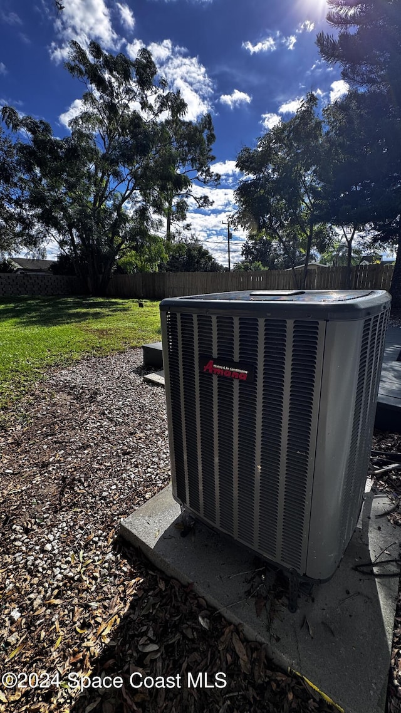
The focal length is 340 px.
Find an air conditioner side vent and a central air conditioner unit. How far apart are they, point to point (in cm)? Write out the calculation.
Air conditioner side vent: at (298, 438), depth ≈ 109.2 cm
Central air conditioner unit: at (274, 416), depth ≈ 110.2 cm
Difference in the image plane ≈ 10.3 cm
Depth difference = 110.2 − 109.2 = 1.0 cm
Distance = √(difference in the image plane² + depth difference²) = √(10.3² + 1.0²) = 10.3 cm
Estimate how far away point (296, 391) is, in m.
1.08
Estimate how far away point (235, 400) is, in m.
1.13
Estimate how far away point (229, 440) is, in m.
1.15
